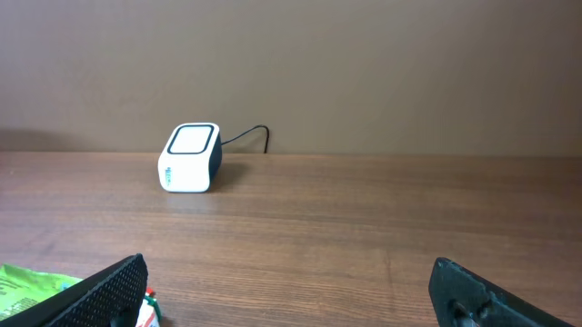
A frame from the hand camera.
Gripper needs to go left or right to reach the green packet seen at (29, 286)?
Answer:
left
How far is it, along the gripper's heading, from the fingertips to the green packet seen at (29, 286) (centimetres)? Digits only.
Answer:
15.1
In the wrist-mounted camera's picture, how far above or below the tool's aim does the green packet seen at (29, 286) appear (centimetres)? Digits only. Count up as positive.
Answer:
-17.4
